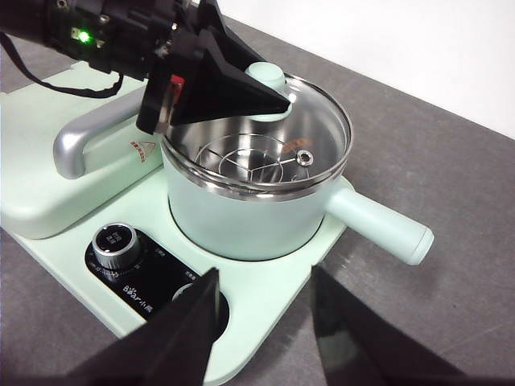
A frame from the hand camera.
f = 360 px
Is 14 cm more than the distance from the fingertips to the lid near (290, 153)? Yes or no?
no
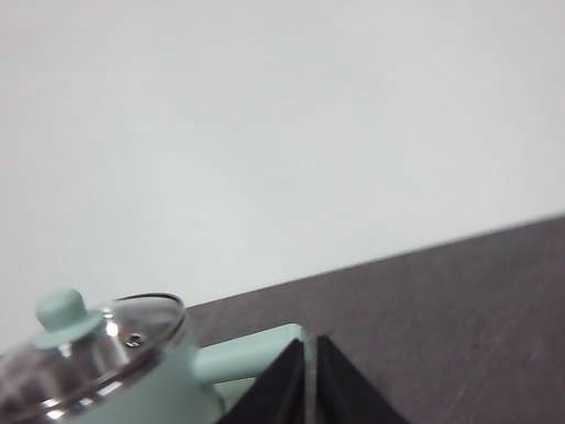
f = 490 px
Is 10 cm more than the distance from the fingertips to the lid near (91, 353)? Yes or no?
no
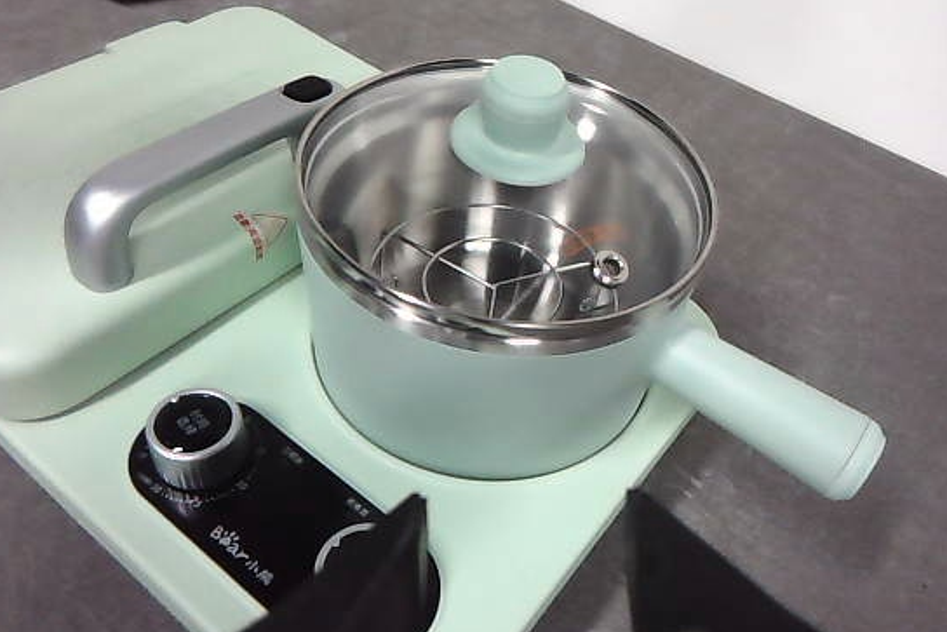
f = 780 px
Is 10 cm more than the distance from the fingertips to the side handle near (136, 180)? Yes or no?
no
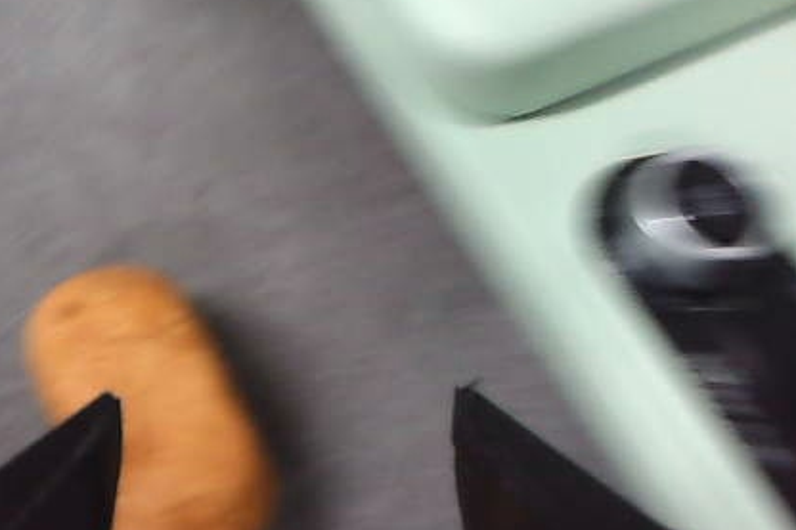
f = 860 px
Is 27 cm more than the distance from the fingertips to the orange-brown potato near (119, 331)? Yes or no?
yes
